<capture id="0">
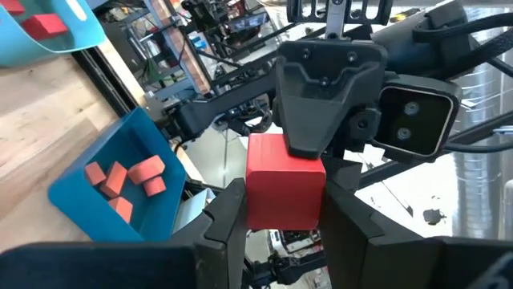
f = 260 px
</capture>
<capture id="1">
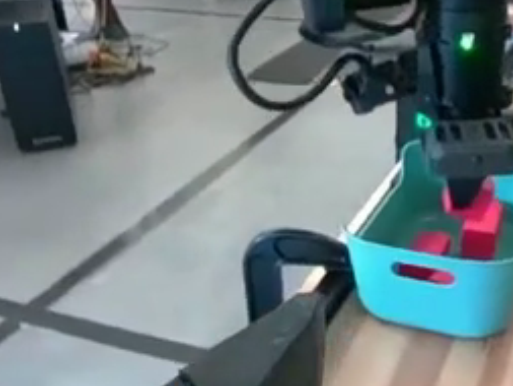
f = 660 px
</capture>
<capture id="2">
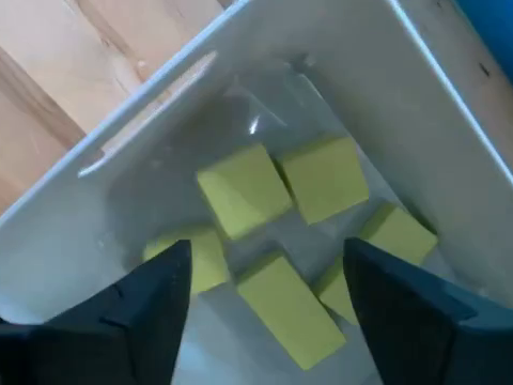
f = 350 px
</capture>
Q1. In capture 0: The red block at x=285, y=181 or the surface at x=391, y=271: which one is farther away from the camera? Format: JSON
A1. {"value": "red block at x=285, y=181"}

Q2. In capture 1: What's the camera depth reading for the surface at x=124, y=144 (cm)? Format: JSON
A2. {"value_cm": 343.8}

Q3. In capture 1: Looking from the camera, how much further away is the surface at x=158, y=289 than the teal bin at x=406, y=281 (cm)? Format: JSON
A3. {"value_cm": 177.3}

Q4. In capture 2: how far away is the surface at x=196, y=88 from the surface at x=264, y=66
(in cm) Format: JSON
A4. {"value_cm": 4.9}

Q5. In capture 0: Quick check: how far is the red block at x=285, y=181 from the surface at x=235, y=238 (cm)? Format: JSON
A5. {"value_cm": 2.9}

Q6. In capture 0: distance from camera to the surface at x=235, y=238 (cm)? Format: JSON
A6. {"value_cm": 7.4}

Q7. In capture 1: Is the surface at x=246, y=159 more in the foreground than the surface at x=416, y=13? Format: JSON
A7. {"value": false}

